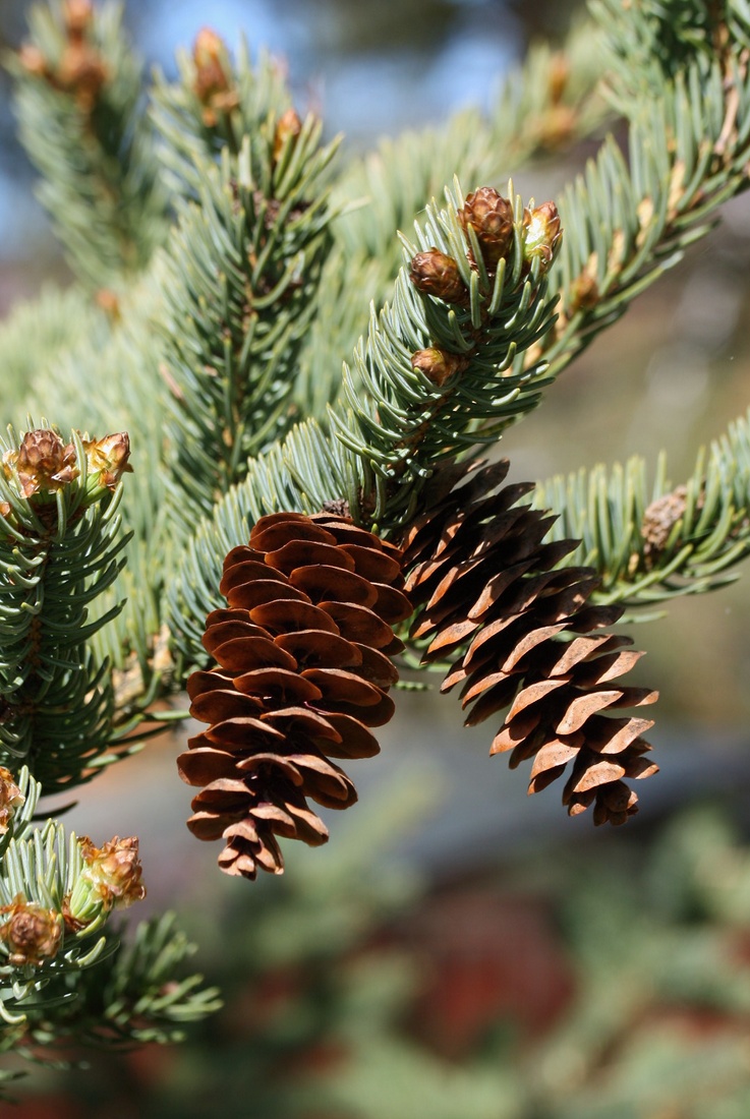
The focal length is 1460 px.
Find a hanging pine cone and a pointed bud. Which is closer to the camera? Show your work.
Hanging pine cone: at (527, 638), depth ≈ 17.5 cm
Pointed bud: at (213, 76), depth ≈ 23.6 cm
Depths: 17.5 < 23.6
Answer: hanging pine cone
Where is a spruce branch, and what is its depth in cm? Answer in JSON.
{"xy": [238, 309], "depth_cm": 21.5}
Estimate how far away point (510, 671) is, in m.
0.176
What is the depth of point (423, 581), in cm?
18.1
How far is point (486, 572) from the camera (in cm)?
18.0
